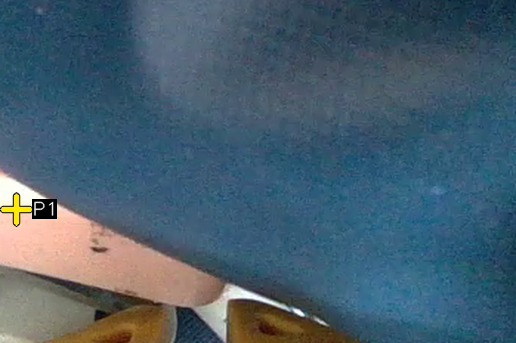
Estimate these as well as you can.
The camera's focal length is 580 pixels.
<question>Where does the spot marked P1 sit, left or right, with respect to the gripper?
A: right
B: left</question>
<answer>B: left</answer>
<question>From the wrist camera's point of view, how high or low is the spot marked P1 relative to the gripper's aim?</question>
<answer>1.8 centimeters up.</answer>
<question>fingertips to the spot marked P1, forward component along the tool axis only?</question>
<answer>0.9 centimeters.</answer>
